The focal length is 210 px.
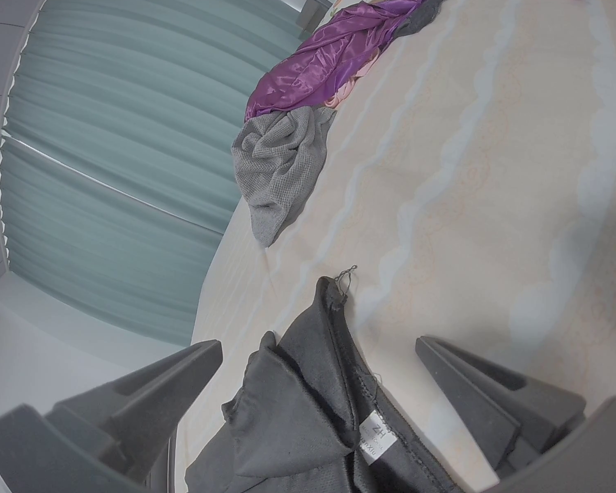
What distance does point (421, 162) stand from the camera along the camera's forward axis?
0.403ft

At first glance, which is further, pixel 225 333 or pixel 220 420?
pixel 225 333

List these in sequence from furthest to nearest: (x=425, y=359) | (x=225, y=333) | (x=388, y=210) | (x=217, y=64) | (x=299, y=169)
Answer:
(x=217, y=64)
(x=225, y=333)
(x=299, y=169)
(x=388, y=210)
(x=425, y=359)

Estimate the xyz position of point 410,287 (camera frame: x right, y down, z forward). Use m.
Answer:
(0.054, 0.022, 0.104)

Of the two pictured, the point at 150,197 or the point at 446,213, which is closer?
the point at 446,213

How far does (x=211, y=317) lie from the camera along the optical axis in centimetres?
57.2

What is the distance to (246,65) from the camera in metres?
1.092

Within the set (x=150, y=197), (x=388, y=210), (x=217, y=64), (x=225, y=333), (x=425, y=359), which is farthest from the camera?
(x=150, y=197)

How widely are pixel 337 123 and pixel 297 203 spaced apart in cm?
14.0

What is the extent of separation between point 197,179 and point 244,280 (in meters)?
1.320

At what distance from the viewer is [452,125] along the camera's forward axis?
4.17 inches

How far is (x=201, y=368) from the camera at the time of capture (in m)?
0.074

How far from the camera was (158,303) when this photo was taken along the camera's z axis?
1.857 metres

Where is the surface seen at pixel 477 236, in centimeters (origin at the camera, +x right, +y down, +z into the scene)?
(7.6, -0.4, 7.9)

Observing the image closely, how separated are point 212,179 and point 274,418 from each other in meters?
1.559

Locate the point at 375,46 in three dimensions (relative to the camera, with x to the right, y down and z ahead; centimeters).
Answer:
(9.9, -29.3, 22.8)

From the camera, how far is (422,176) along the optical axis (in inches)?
4.68

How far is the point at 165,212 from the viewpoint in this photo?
1.443 meters

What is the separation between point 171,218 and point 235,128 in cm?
84.1

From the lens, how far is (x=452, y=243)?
0.293 feet

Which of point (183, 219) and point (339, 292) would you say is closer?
point (339, 292)

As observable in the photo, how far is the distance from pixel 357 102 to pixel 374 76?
1.87 inches
